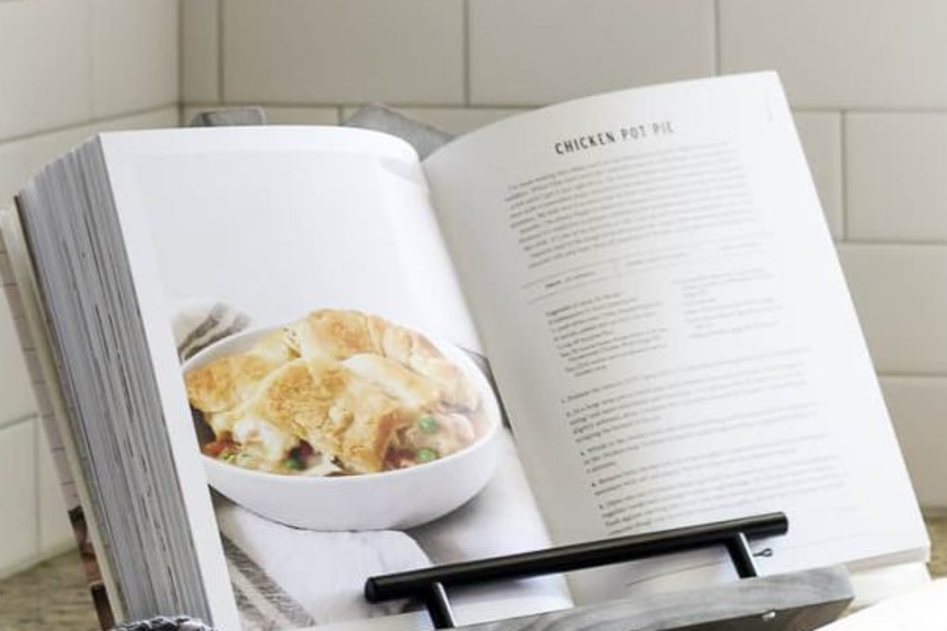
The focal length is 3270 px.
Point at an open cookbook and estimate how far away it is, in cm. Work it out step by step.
Pixel: (445, 363)
Opposite edges: (33, 375), (864, 350)
Span in pixels = √((864 − 33)² + (375 − 350)²) = 831 px
Physical span ≈ 40.4 cm
Distance = focal length × physical span ÷ span in pixels = 3270 × 40.4 ÷ 831 = 159.0 cm
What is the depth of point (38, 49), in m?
1.98
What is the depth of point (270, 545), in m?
1.51
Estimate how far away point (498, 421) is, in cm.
159.6
